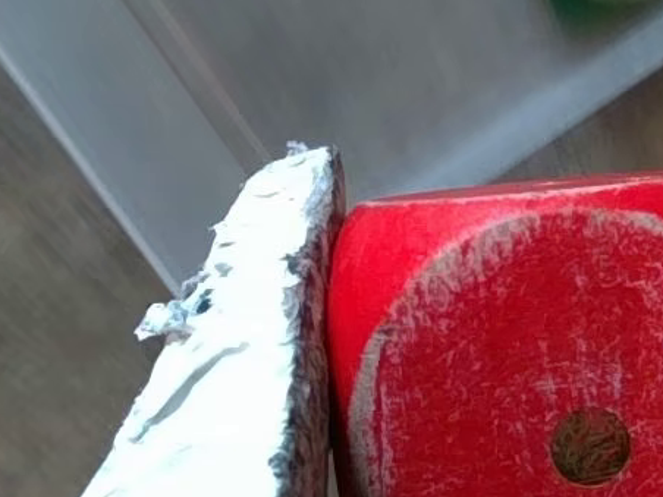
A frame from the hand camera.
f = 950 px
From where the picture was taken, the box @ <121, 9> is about thirty-two centimetres away.
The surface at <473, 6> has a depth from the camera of thirty centimetres.
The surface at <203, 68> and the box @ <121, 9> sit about three centimetres from each other.
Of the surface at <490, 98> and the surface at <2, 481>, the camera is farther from the surface at <2, 481>.
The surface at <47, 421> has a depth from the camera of thirty-five centimetres.
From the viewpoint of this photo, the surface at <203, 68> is thirty-two centimetres away.
